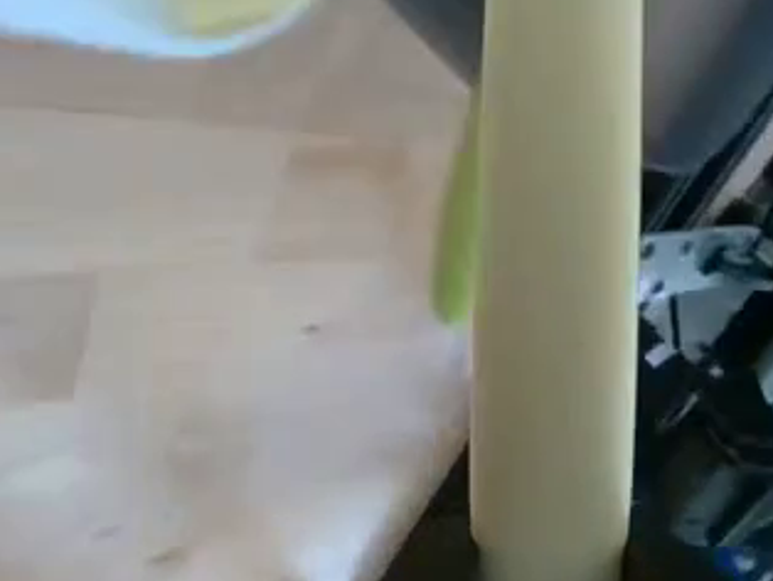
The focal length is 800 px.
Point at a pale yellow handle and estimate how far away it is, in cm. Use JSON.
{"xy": [562, 1], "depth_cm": 9.0}
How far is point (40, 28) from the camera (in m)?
0.16
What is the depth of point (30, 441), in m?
0.23
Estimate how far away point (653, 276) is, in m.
0.44
